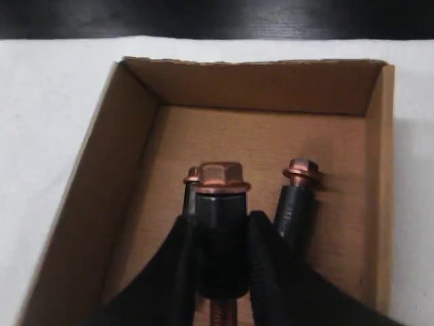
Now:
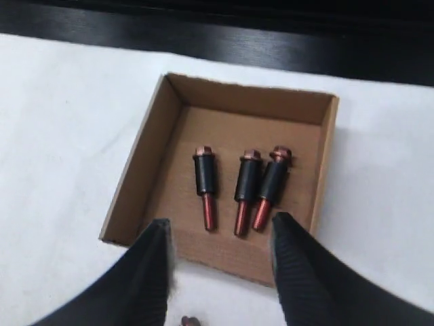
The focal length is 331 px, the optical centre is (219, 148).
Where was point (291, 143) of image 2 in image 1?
[321, 151]
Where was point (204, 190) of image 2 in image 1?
hidden
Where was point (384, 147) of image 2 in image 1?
out of view
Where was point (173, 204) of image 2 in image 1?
hidden
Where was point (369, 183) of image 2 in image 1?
out of view
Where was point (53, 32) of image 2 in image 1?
out of view
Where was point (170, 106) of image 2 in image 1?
[136, 111]
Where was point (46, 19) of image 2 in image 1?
out of view
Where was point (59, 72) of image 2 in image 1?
out of view
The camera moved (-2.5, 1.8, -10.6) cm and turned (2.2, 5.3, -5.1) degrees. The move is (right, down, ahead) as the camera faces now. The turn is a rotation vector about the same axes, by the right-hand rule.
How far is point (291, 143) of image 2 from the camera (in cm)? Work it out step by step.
Same point in image 1: (321, 151)
Lens distortion: small
With the camera's turn undone = (321, 151) rotated by (-2.2, -5.3, 5.1) degrees = (287, 171)
Parallax in y = 171 - 143 = 28 px
Pixels from centre = 171 - 148 = 23 px
Depth = (focal length * move down - pixels from centre * move ahead) / parallax = (331 * 1.8 - 23 * (-10.6)) / 28 = (595.8 - (-243.8)) / 28 = 839.6 / 28 = 30.0 cm
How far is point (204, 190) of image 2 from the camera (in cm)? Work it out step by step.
Same point in image 1: hidden, so can't triangulate
Depth by eye: about 28.1 cm
